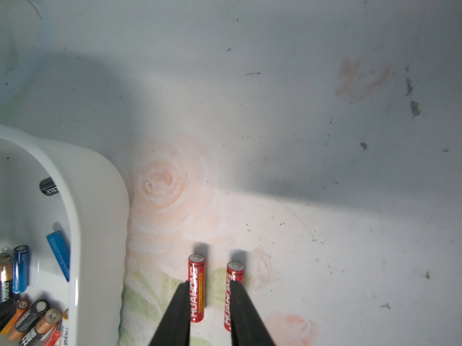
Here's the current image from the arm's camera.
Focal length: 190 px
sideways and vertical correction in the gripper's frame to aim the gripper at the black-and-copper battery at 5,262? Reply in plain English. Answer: The alignment correction needed for the black-and-copper battery at 5,262 in the gripper's own frame is 0.190 m to the left and 0.063 m down.
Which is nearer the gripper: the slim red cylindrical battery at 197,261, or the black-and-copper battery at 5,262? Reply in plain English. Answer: The answer is the slim red cylindrical battery.
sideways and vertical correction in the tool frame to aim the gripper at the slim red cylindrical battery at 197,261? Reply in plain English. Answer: Move 0.005 m to the left and 0.031 m down.
